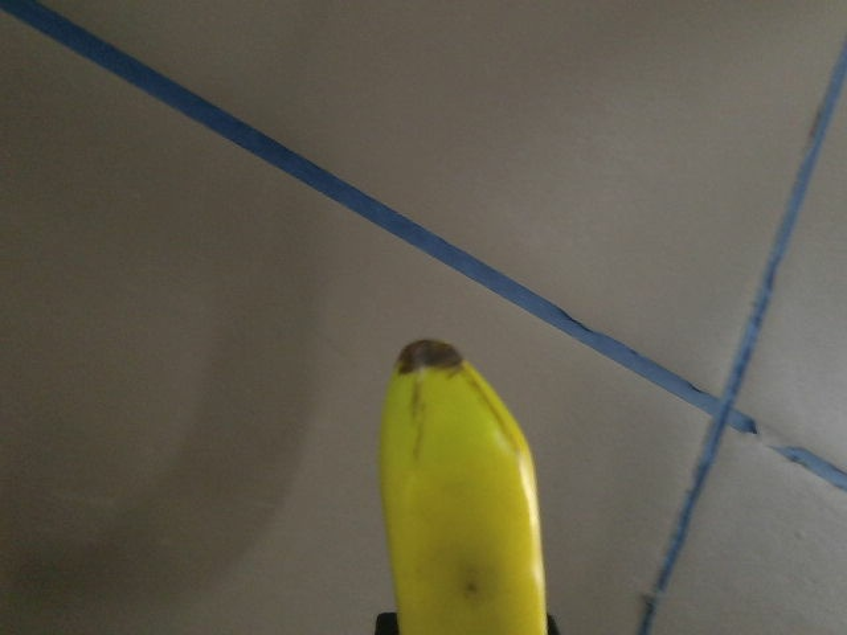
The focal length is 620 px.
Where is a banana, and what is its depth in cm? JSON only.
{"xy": [457, 472], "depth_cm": 15.5}
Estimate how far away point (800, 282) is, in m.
0.324
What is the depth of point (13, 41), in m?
0.242
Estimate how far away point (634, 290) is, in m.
0.301
